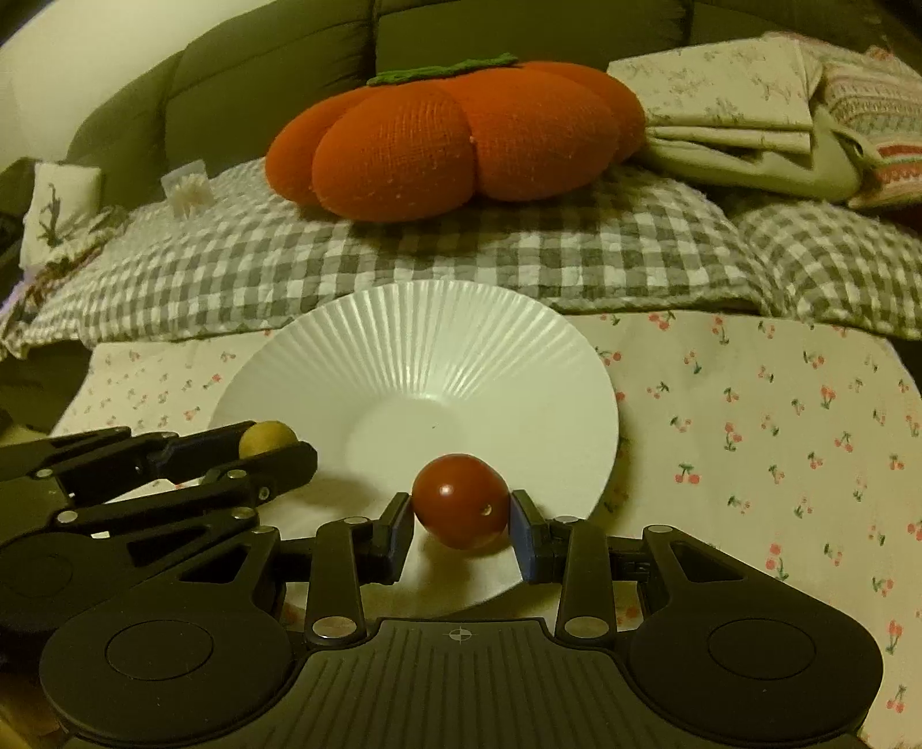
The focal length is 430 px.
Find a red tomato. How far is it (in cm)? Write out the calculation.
Position in the image: (459, 495)
Edge pixels: (426, 465), (496, 536)
Apparent size = sqrt((496 - 426)**2 + (536 - 465)**2) = 100 px
Actual size ~ 3.2 cm
Depth = focal length * actual size / apparent size = 430 * 3.2 / 100 = 13.8 cm
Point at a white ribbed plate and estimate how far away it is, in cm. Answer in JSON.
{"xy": [392, 378], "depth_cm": 25.4}
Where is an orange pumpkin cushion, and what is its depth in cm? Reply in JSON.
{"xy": [529, 131], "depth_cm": 24.5}
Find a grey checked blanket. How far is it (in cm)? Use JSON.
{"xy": [638, 240], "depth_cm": 28.1}
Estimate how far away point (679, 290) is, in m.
0.254
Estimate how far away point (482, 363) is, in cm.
24.3
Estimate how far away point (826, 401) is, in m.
0.198
